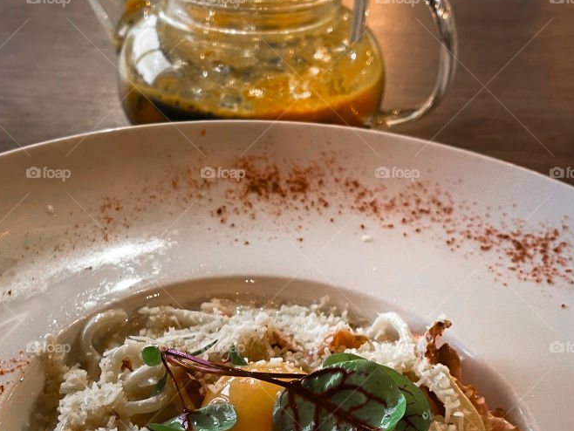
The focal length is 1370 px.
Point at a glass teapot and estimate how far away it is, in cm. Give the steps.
Location: (260, 31)
Edges: (99, 17), (454, 41)
Apparent size = sqrt((454 - 99)^2 + (41 - 17)^2) = 356 px
Actual size ≈ 17.9 cm
Distance = focal length * actual size / apparent size = 1370 * 17.9 / 356 = 68.9 cm
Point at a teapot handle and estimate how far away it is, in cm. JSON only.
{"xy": [440, 34], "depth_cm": 70.5}
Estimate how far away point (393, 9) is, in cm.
92.6
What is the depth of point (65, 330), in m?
0.604
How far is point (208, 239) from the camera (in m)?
0.653
